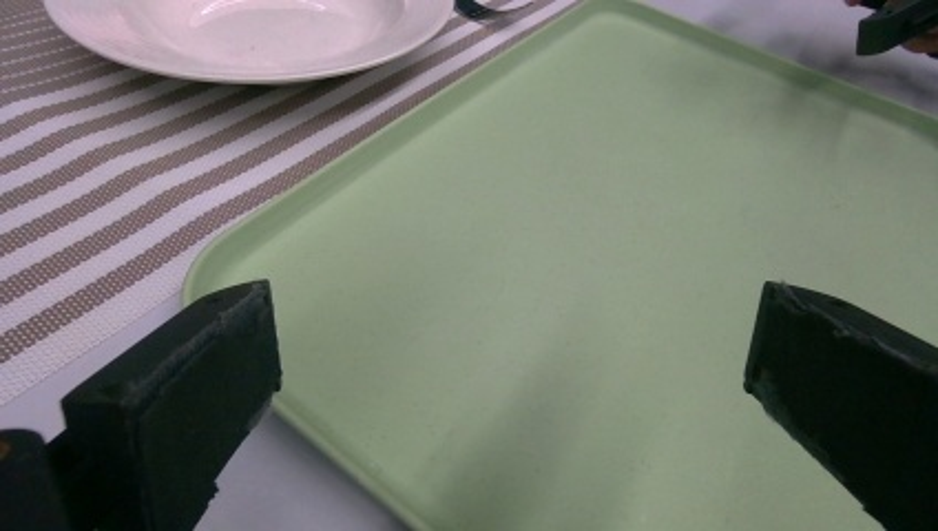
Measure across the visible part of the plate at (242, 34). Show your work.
Actual size ≈ 15.9 cm
Edges: (76, 42), (425, 42)
Size in the image = 425 − 76 = 349 px
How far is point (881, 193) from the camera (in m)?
0.270
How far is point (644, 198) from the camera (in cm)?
24.4
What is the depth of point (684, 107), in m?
0.302
